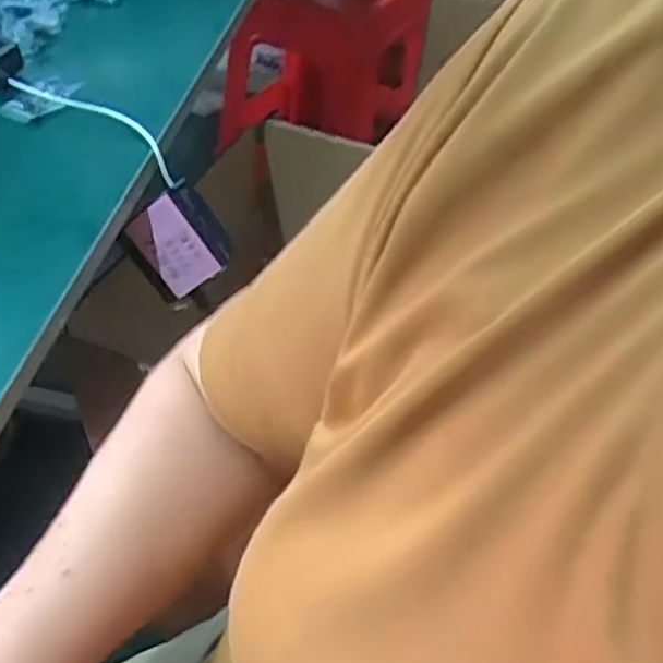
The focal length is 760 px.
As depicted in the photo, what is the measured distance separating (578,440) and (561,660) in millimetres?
53

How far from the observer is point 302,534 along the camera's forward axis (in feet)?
0.83

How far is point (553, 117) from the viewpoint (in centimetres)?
22.3

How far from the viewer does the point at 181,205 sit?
65.8cm

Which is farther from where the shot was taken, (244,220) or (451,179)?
(244,220)

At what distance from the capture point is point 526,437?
0.661ft

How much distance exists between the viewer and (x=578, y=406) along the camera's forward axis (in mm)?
194

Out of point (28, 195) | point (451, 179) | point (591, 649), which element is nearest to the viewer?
point (591, 649)

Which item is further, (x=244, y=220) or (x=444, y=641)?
(x=244, y=220)

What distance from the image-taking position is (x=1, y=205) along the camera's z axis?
0.60 m

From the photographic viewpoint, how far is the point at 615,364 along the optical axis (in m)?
0.19

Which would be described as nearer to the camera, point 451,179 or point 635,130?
point 635,130

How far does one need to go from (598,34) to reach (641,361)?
0.289 ft

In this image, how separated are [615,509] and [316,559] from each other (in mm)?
101

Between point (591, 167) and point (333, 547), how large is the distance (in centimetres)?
12.9

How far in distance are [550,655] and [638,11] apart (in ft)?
0.52

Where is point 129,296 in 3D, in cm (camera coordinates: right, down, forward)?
(-18.5, -3.1, 68.6)

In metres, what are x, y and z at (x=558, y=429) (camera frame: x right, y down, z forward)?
(0.054, 0.025, 0.196)

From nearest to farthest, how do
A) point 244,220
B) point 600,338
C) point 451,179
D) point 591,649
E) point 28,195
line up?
point 591,649 < point 600,338 < point 451,179 < point 28,195 < point 244,220

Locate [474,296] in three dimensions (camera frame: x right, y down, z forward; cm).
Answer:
(3.9, -0.8, 22.6)

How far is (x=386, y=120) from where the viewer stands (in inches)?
83.09

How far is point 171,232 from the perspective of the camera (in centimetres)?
66.7

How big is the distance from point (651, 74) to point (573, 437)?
0.297 feet
